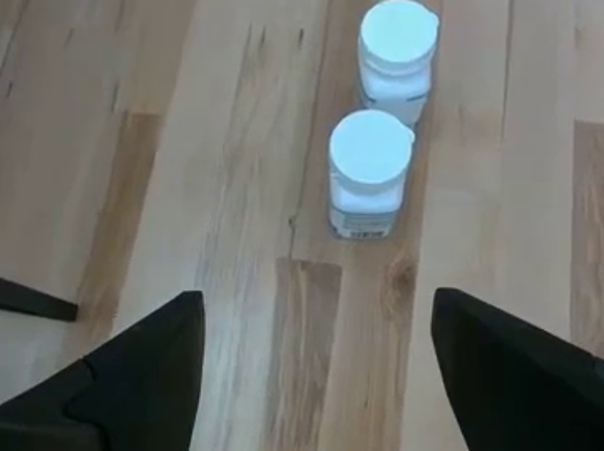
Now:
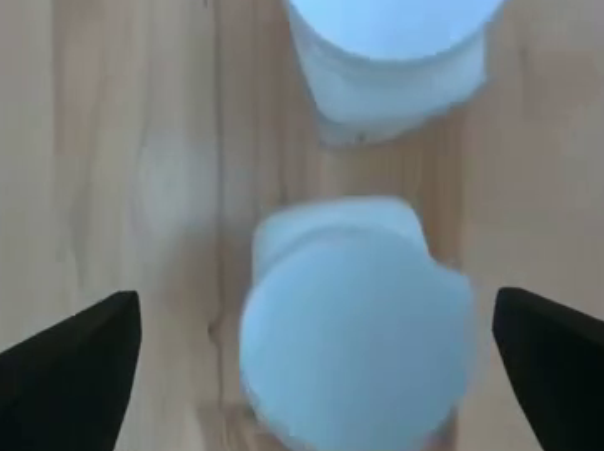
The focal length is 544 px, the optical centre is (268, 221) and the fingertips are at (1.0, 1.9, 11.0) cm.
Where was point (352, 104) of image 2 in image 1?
[381, 89]
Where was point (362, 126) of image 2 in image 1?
[384, 101]
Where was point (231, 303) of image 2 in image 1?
[305, 208]
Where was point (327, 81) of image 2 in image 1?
[371, 80]
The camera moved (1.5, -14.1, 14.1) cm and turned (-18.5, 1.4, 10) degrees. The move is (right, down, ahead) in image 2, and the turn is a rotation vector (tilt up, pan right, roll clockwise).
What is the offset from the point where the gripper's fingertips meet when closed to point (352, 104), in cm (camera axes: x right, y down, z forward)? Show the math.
In image 1: (381, 89)
Lens distortion: small
Without the rotation = (381, 89) rotated by (18.5, -1.4, -10) degrees = (338, -139)
Shift in y = -139 − 104 = -243 px
Pixels from centre = -139 − 221 = -360 px
Depth = (focal length × move down − pixels from centre × move ahead) / shift = (544 × (-14.1) − (-360) × 14.1) / (-243) = (-7670.4 − (-5076)) / (-243) = -2594.4 / (-243) = 10.7 cm
Right of the camera = (x − centre x) × depth / focal length = (352 − 268) × 10.7 / 544 = 1.7 cm
Down from the camera = (y − centre y) × depth / focal length = (104 − 221) × 10.7 / 544 = -2.3 cm
Offset = (right, down, depth) − fingertips = (1.7, -2.3, 10.7) − (1.0, 1.9, 11.0) = (0.7, -4.2, -0.3) cm
Is that point where the fingertips would close? no
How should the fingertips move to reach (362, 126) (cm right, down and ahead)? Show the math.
In image 1: (384, 101)
Lens distortion: small
Without the rotation = (384, 101) rotated by (18.5, -1.4, -10) degrees = (343, -124)
Shift in y = -124 − 126 = -250 px
Pixels from centre = -124 − 221 = -345 px
Depth = (focal length × move down − pixels from centre × move ahead) / shift = (544 × (-14.1) − (-345) × 14.1) / (-250) = (-7670.4 − (-4864.5)) / (-250) = -2805.9 / (-250) = 11.2 cm
Right of the camera = (x − centre x) × depth / focal length = (362 − 268) × 11.2 / 544 = 1.9 cm
Down from the camera = (y − centre y) × depth / focal length = (126 − 221) × 11.2 / 544 = -2.0 cm
Offset = (right, down, depth) − fingertips = (1.9, -2.0, 11.2) − (1.0, 1.9, 11.0) = (0.9, -3.9, 0.2) cm
Is that point where the fingertips would close? no
